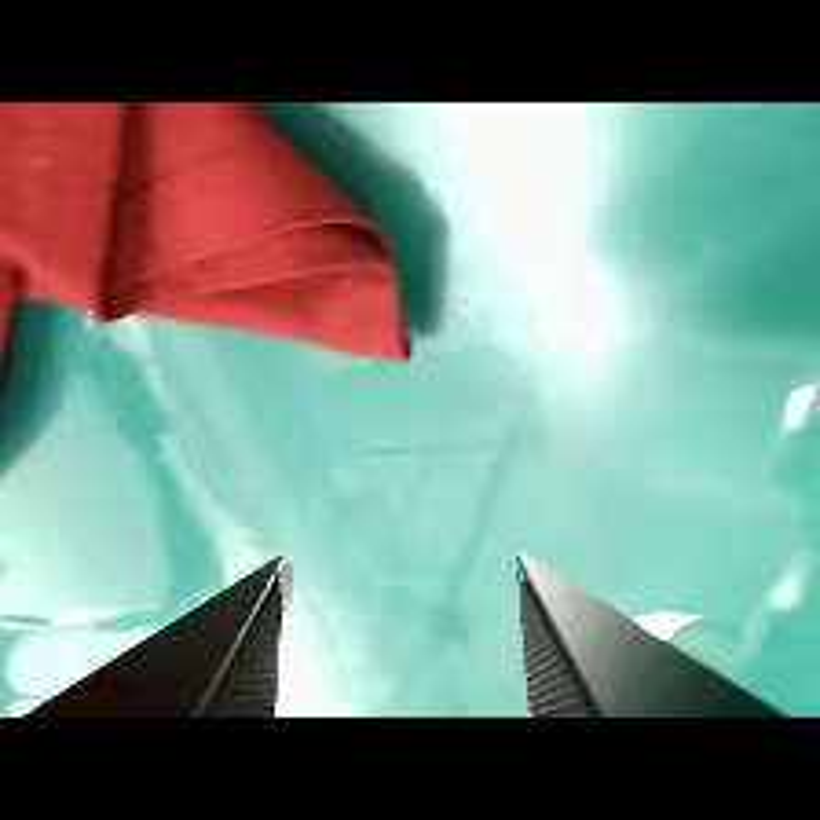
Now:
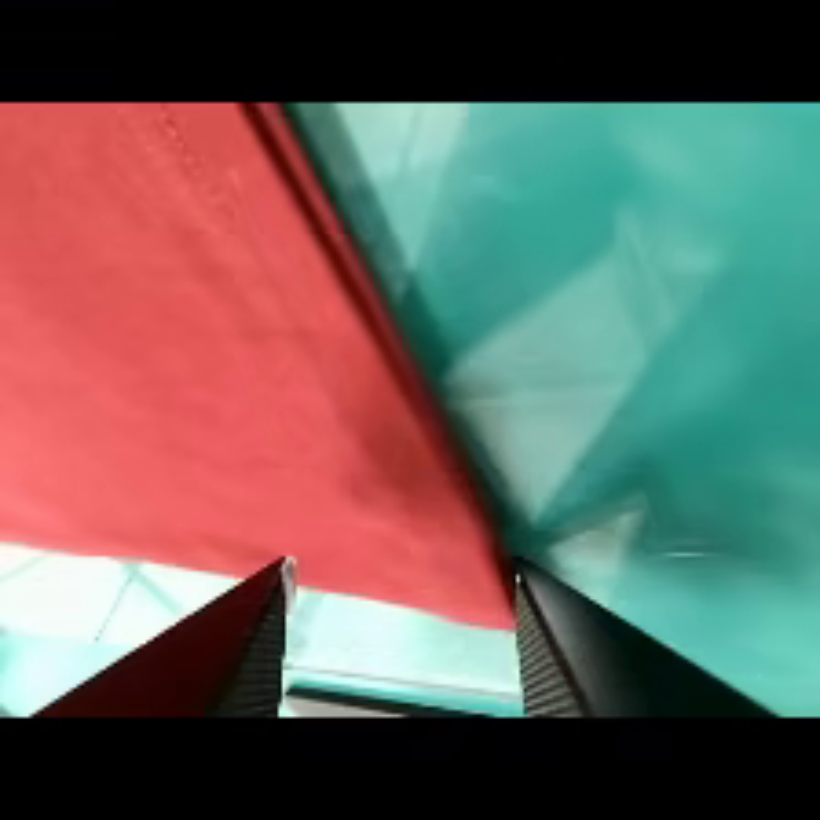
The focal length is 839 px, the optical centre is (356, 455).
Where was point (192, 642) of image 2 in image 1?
on the gripper
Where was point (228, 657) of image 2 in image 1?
on the gripper
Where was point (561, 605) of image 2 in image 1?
on the gripper
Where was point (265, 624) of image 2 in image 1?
on the gripper
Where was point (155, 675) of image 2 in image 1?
on the gripper
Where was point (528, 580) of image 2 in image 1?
on the gripper
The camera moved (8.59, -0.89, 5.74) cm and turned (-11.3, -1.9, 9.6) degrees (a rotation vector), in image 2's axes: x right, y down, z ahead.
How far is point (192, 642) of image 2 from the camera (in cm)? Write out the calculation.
In image 1: it moves with the camera, so can't triangulate
Depth ≈ 12.6 cm
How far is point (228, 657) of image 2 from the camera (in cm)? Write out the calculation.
In image 1: it moves with the camera, so can't triangulate
Depth ≈ 12.4 cm
